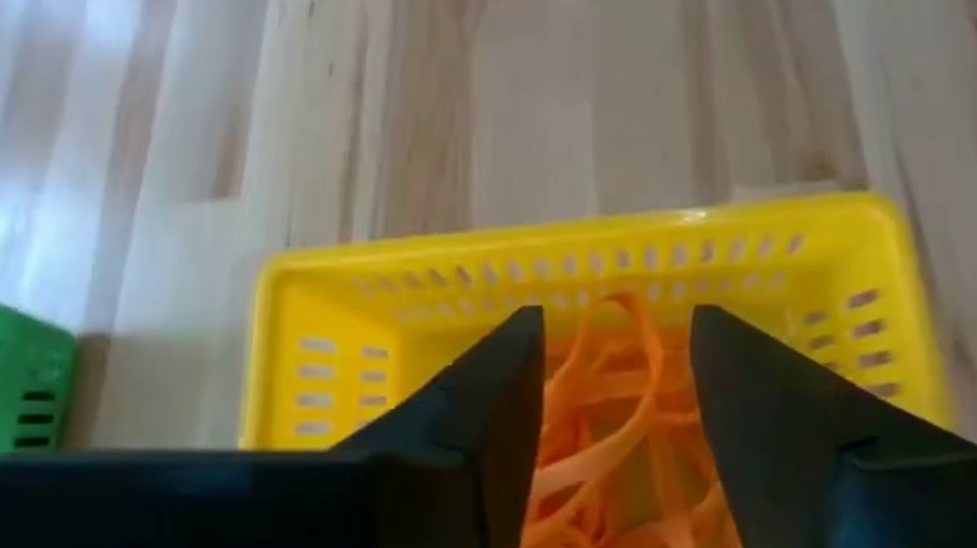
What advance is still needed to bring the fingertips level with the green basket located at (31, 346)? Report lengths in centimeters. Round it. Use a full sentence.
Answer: Along the tool axis, the green basket located at (31, 346) sits beyond the tool tip by 7 centimeters.
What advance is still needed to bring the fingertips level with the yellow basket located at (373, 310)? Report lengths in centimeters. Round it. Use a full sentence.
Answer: Along the tool axis, the yellow basket located at (373, 310) sits beyond the tool tip by 5 centimeters.
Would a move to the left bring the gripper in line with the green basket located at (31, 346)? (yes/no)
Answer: Yes
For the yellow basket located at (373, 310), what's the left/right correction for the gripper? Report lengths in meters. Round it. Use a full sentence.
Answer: Laterally, the yellow basket located at (373, 310) lies away from the gripper tips by 0.07 meters to the left.
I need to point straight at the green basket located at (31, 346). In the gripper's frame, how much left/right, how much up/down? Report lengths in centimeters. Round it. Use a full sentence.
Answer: In the end effector's frame, pointing the fingers straight at the green basket located at (31, 346) calls for a shift of 19 centimeters to the left and 4 centimeters down.
